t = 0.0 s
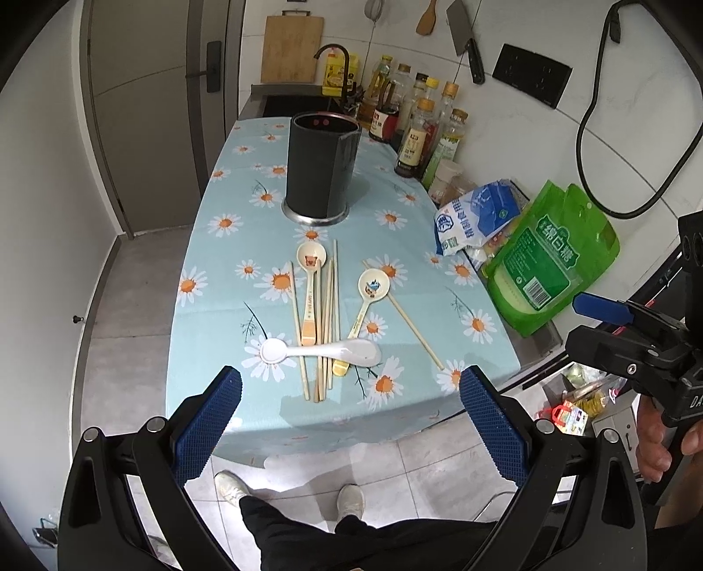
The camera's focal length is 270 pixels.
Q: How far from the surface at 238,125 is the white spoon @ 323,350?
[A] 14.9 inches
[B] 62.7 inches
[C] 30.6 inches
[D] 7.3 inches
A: [C] 30.6 inches
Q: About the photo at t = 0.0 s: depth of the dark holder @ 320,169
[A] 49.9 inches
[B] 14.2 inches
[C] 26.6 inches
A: [B] 14.2 inches
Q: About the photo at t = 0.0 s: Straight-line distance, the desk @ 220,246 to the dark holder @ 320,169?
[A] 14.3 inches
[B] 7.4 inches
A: [B] 7.4 inches
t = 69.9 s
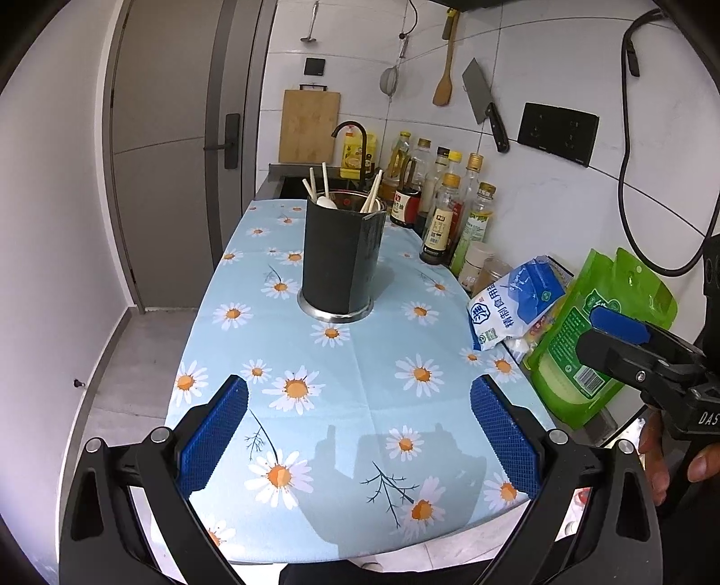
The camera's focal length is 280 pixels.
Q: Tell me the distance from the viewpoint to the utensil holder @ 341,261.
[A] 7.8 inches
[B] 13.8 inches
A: [B] 13.8 inches
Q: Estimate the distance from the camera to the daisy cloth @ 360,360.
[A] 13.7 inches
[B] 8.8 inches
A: [A] 13.7 inches
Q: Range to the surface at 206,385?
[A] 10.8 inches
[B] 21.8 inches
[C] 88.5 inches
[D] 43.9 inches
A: [A] 10.8 inches
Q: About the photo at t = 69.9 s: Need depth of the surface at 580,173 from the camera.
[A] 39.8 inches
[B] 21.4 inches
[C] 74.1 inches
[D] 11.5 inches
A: [D] 11.5 inches
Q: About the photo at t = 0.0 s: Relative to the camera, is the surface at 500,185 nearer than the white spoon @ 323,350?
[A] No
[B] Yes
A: [A] No
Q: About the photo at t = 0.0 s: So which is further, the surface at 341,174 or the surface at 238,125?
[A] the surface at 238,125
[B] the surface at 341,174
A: [A] the surface at 238,125
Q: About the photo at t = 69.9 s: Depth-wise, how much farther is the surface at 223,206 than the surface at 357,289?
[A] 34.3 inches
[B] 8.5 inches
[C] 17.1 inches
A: [A] 34.3 inches
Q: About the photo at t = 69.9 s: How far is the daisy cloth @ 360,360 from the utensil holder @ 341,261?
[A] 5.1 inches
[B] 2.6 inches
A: [A] 5.1 inches
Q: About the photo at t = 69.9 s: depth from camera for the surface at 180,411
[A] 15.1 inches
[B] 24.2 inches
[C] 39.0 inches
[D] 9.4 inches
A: [D] 9.4 inches
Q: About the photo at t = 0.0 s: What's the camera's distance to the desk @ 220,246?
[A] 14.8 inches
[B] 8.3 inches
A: [A] 14.8 inches
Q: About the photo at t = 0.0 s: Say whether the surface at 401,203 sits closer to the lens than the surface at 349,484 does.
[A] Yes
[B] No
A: [A] Yes
